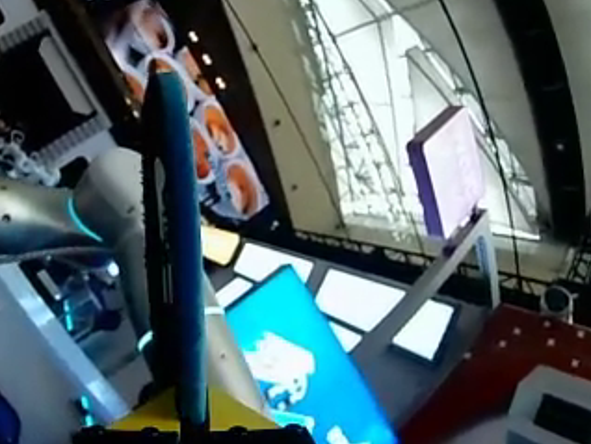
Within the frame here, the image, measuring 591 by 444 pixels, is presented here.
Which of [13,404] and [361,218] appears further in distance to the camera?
[361,218]

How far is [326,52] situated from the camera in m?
6.275

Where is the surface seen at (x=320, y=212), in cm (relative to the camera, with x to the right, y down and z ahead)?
(45.6, -16.6, 709.0)

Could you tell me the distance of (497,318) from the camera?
2.669 meters

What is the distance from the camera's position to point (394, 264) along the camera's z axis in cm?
522.8

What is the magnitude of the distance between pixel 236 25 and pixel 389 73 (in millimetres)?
2616

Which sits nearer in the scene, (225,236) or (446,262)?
(446,262)

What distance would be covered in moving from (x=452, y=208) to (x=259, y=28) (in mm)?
5257

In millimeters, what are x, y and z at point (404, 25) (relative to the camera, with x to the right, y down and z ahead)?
(1734, -2817, 5111)

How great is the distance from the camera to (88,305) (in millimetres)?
5076

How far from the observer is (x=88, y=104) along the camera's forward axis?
631.7 cm

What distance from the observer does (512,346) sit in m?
2.344

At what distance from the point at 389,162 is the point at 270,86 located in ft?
7.678

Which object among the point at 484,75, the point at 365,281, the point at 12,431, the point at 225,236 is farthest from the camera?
the point at 225,236

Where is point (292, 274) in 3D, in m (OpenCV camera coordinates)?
(-0.008, 0.192, 1.461)

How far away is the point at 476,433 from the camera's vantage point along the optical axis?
1.898 metres

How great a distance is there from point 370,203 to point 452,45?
2.883m

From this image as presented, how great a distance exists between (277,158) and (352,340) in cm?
427.3

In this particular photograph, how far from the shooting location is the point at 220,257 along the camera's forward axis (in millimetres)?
5702

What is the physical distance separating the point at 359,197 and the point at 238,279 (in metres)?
2.580

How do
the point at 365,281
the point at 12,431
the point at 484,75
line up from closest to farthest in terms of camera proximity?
the point at 12,431 < the point at 365,281 < the point at 484,75

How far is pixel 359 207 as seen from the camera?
261.21 inches

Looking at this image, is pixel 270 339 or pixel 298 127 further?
pixel 298 127
